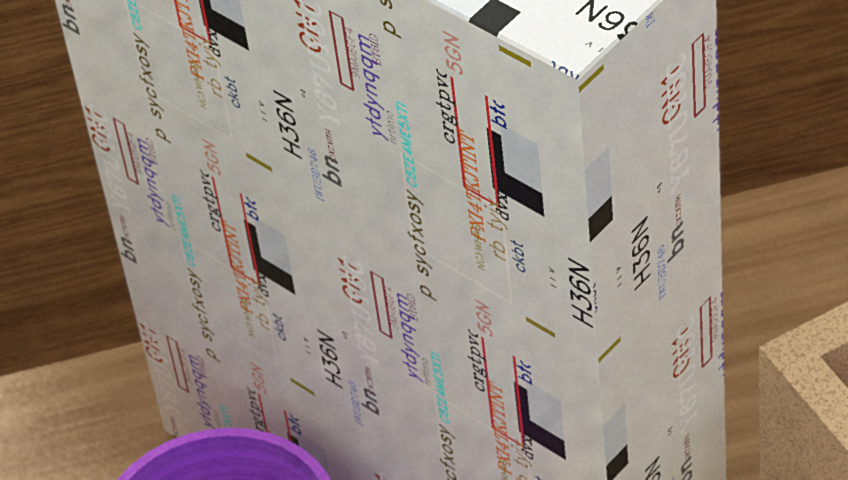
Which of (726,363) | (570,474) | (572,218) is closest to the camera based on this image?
(572,218)

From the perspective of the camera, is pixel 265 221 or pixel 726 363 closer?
pixel 265 221

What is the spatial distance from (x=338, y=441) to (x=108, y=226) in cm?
34.3

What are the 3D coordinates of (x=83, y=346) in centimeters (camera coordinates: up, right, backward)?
(-4.6, -14.6, -126.6)

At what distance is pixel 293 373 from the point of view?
0.89m

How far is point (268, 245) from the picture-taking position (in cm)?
84.3

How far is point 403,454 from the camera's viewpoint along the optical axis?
2.858ft

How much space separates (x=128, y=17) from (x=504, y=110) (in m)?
0.15

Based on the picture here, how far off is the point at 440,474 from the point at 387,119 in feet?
0.49

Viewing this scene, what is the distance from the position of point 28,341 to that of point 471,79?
579mm

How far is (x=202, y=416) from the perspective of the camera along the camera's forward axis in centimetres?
95.6

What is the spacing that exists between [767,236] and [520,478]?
8.70 inches

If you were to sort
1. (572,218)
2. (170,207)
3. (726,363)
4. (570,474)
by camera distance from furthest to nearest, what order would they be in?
(726,363) > (170,207) > (570,474) > (572,218)

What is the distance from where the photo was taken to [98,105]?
0.86m

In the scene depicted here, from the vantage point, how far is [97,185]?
1.20 m

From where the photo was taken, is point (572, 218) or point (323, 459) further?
point (323, 459)

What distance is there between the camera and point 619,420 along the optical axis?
2.571 feet

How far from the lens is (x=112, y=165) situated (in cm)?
88.0

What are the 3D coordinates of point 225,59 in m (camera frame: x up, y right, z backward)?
(0.048, -0.053, -0.789)

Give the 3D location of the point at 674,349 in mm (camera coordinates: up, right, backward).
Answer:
(-29, 67, -791)

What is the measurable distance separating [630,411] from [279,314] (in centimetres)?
12.9

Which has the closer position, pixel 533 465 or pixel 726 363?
pixel 533 465

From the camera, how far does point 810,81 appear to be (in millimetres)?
1257
